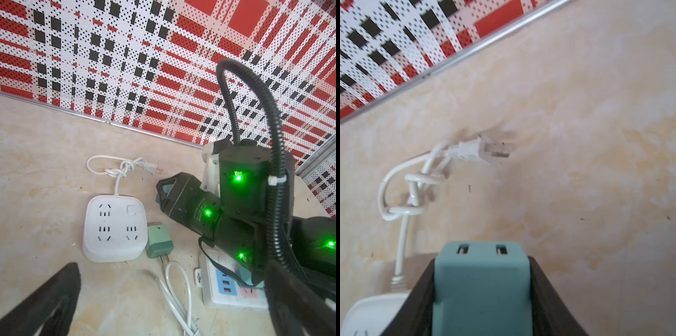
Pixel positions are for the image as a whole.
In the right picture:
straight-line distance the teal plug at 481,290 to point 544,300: 2.4 cm.
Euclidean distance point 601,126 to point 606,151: 2.0 cm.
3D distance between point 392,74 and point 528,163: 30.6 cm.
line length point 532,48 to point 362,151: 26.8 cm.
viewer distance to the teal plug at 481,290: 7.5 cm.
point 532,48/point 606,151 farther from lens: Point 532,48.
